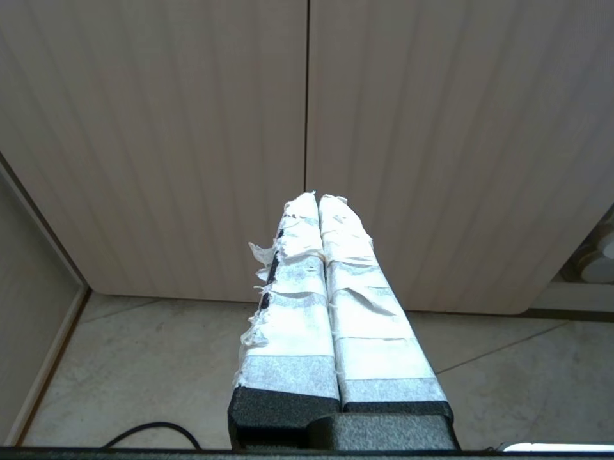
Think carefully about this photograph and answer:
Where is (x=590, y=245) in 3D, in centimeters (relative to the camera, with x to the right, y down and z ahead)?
(50.7, 2.7, 78.5)

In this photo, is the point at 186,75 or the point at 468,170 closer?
the point at 186,75

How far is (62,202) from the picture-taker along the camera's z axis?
62.4 cm

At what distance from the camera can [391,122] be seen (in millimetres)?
502

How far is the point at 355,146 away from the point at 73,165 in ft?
1.258

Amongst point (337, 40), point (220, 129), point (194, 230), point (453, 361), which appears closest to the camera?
point (337, 40)

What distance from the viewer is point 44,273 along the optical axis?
28.77 inches

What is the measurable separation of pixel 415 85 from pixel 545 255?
0.386 m

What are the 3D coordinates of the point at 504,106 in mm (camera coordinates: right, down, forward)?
(217, -137, 480)

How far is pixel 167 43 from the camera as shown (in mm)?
433

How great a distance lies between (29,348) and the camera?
70.3 centimetres

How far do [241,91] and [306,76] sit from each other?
75 millimetres

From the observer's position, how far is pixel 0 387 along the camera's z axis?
64.1 cm

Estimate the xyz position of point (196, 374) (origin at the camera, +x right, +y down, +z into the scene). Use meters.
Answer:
(-0.206, 0.268, 0.772)

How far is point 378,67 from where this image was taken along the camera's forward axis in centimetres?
45.0

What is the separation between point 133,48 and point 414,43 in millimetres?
290

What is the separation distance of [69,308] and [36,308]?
9.6cm

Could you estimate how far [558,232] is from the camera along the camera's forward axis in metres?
0.636

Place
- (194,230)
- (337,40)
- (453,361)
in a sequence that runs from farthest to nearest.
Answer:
(453,361) > (194,230) > (337,40)

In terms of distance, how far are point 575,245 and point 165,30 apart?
2.085ft

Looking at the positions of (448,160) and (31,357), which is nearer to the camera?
(448,160)

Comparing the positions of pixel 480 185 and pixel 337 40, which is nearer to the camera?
pixel 337 40

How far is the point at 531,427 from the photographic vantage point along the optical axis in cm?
73.0
